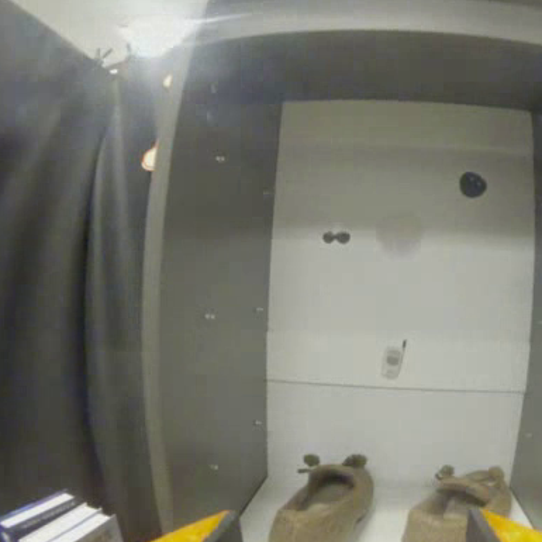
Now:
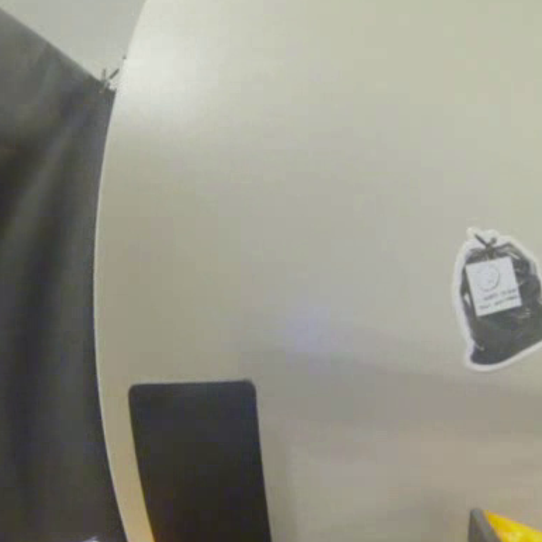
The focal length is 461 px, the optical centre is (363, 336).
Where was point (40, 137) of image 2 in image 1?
[34, 115]
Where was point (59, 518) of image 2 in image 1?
[33, 475]
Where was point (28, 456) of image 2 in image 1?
[9, 416]
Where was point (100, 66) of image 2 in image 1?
[95, 46]
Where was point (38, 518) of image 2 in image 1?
[14, 475]
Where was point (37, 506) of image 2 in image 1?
[15, 463]
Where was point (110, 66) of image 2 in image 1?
[105, 46]
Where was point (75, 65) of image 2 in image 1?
[70, 46]
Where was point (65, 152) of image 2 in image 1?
[57, 131]
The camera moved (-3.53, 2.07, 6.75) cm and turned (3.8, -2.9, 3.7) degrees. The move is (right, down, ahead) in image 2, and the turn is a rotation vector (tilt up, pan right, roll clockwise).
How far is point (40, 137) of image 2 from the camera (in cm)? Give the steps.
In image 1: (34, 115)
Lens distortion: too large to triangulate
Depth: about 65.2 cm
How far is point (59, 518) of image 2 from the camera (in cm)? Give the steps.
In image 1: (33, 475)
Lens distortion: too large to triangulate
Depth: about 69.0 cm
